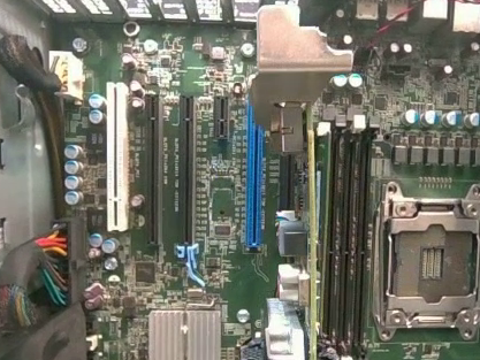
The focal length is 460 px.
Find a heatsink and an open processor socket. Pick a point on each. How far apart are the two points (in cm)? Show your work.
Heatsink: at (183, 343), depth ≈ 28.4 cm
Open processor socket: at (433, 252), depth ≈ 29.1 cm
Offset across the image ≈ 16.9 cm
Depth offset = 29.1 − 28.4 = 0.7 cm
Distance = √(offset across the image² + depth offset²) = √(16.9² + 0.7²) = 16.9 cm
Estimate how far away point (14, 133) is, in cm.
22.9
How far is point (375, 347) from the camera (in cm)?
29.7
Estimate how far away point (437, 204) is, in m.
0.288
